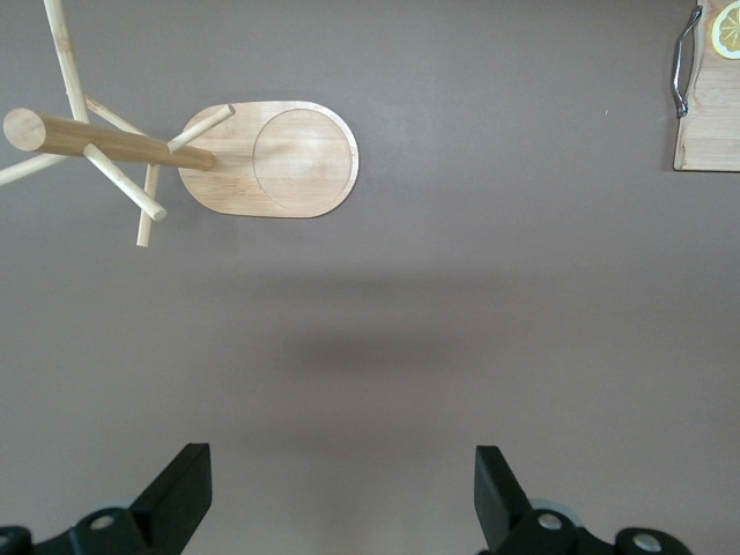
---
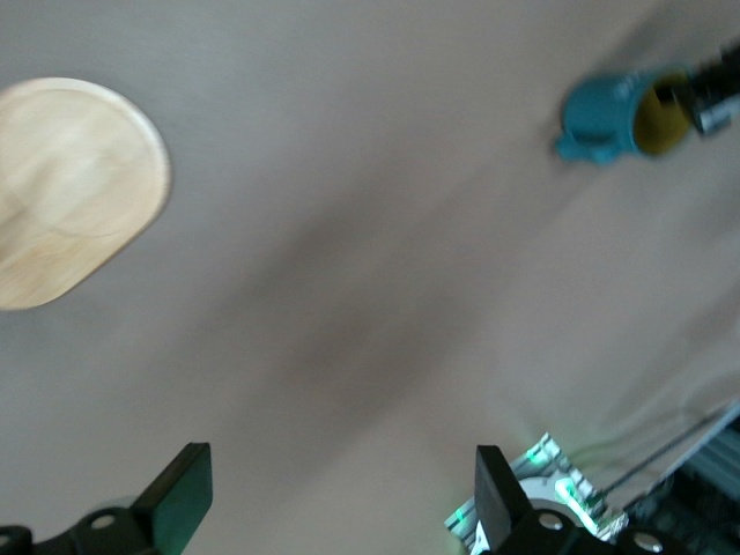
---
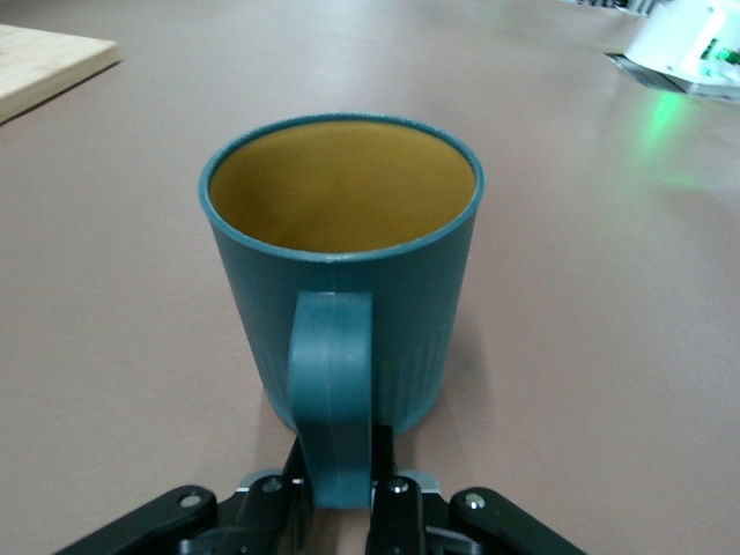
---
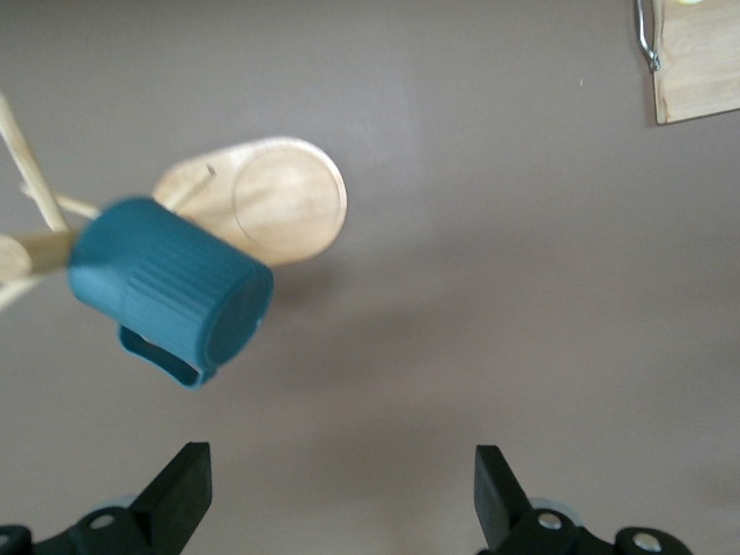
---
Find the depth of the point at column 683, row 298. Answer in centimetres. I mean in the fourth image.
58.0 cm or so.

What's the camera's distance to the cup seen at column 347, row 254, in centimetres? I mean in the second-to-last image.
Looks like 9.7 cm.

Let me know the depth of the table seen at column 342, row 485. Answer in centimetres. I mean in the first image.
That's 63.5 cm.

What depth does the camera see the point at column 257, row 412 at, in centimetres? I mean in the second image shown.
It's roughly 49.3 cm from the lens.

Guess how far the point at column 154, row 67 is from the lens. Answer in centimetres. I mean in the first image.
The depth is 51.8 cm.

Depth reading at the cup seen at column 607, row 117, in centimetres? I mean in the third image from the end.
Depth: 41.7 cm.

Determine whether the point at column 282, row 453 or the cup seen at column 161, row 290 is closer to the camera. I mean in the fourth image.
The cup seen at column 161, row 290, it seems.

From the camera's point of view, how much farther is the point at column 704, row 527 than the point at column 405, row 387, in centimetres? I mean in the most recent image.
Close to 9.1 cm.

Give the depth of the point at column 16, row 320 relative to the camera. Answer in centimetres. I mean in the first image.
It's about 58.7 cm away.

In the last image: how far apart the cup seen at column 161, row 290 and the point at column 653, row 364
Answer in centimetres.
I'd say 61.2 cm.

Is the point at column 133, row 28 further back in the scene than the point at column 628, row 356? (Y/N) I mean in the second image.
N

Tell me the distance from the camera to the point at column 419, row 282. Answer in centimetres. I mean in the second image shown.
The point at column 419, row 282 sits about 49.8 cm away.

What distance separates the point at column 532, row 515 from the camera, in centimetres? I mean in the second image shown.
I'd say 10.8 cm.

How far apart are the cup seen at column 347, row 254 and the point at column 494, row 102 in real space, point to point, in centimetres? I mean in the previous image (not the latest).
I'd say 47.3 cm.

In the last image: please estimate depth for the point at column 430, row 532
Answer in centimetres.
Maybe 61.6 cm.

